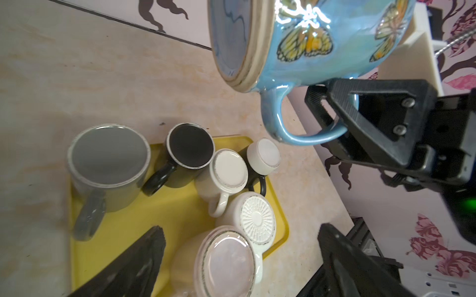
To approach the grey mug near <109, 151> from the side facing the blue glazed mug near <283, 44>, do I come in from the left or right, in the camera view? Right.
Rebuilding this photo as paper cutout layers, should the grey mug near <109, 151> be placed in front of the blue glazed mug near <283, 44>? No.
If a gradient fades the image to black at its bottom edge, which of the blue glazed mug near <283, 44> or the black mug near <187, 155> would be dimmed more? The black mug.
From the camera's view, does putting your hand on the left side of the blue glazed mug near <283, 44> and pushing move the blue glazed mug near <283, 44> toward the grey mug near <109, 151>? No.
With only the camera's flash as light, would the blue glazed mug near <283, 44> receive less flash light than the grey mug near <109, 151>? No.
